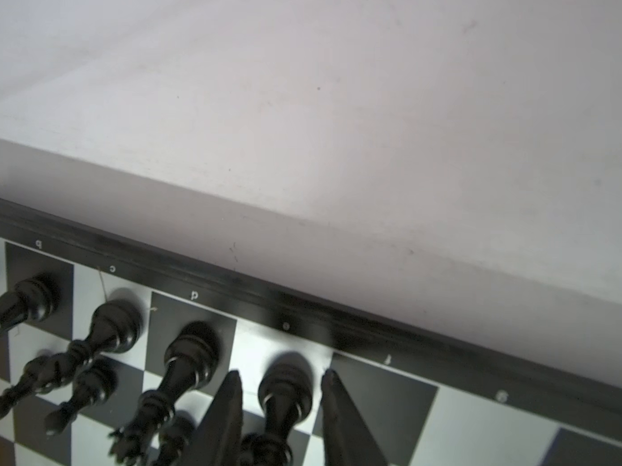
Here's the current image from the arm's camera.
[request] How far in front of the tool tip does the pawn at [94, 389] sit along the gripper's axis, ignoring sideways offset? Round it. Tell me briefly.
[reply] About 2 cm, forward only.
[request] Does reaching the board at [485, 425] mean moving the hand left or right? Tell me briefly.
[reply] Right, as far as I can tell.
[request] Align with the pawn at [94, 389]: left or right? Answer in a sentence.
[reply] I'd say left.
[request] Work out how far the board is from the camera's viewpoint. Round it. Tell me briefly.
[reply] 10 cm or so.
